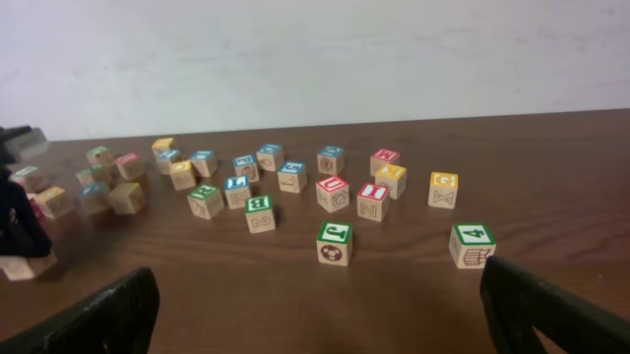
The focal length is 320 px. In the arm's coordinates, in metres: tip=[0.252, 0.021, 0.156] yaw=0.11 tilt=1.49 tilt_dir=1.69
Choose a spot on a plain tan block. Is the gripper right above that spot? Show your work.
Plain tan block: pixel (128, 200)
Spot straight below the gripper: below the picture
Error right in the picture ~ -0.254 m
Error up in the picture ~ 0.280 m
Picture right, in the arm's axes = (cos(yaw), sin(yaw)) = (cos(0.11), sin(0.11)) = (0.994, 0.110)
Picture up, in the arm's axes = (-sin(yaw), cos(yaw)) = (-0.110, 0.994)
Move = error right * picture right + error up * picture up = -0.254 * (0.994, 0.110) + 0.280 * (-0.110, 0.994) = (-0.283, 0.250) m
Goal = tip + move = (0.252, 0.021) + (-0.283, 0.250) = (-0.031, 0.271) m
Length of the move = sqrt((-0.283)**2 + 0.250**2) = 0.378 m
Lined up (within 0.02 m)? 0.378 >= 0.02, so no
